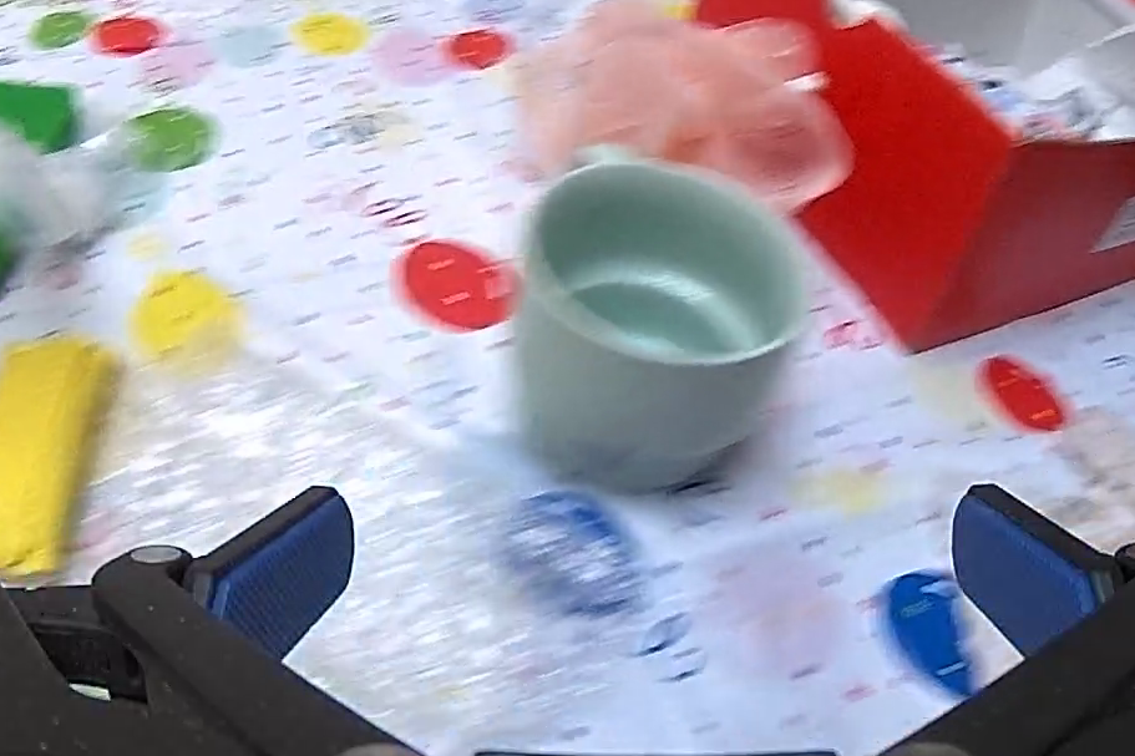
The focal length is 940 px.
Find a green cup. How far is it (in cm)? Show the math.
Position in the image: (660, 293)
Endpoints: (637, 491), (680, 168)
Apparent size = sqrt((680 - 637)^2 + (491 - 168)^2) = 326 px
Real size ≈ 10.4 cm
Distance from the camera = focal length * real size / apparent size = 940 * 10.4 / 326 = 30.0 cm
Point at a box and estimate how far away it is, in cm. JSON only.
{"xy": [964, 226], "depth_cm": 33.3}
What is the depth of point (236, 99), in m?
0.411
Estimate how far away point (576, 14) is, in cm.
53.9
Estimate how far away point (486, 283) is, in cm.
35.6
